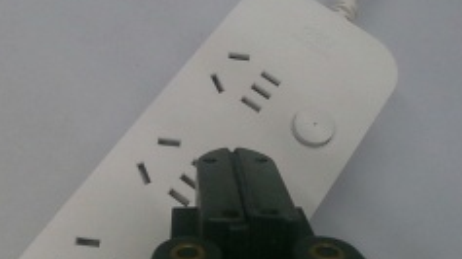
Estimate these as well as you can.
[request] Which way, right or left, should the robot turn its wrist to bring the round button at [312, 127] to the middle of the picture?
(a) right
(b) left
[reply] a
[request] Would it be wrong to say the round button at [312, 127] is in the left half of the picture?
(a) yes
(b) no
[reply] a
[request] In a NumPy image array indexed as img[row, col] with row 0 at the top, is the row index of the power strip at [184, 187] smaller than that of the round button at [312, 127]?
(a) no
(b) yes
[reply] a
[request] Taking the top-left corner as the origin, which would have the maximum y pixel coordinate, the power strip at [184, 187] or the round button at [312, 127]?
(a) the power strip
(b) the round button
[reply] a
